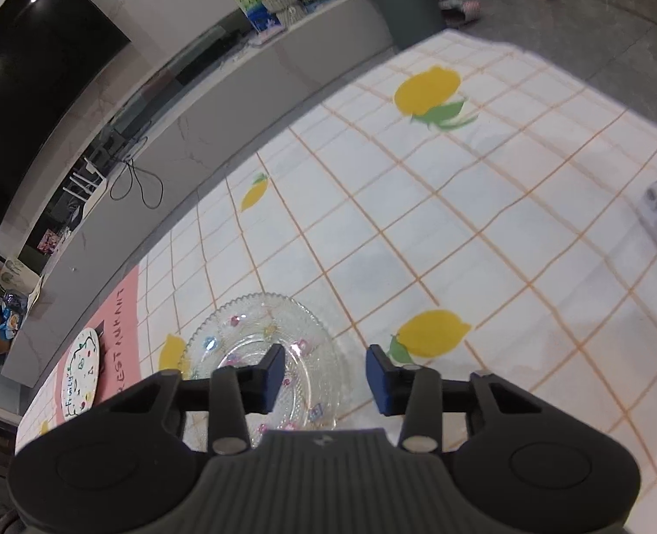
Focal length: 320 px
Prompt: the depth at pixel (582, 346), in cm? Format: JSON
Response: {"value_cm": 12.7}

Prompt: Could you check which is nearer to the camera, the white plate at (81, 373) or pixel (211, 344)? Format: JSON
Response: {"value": "pixel (211, 344)"}

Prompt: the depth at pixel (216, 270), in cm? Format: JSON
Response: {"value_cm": 28.9}

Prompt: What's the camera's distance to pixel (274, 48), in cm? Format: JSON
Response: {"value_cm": 99.1}

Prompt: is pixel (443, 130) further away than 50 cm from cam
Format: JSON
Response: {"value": false}

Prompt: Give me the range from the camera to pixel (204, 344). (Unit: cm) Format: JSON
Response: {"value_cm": 24.2}

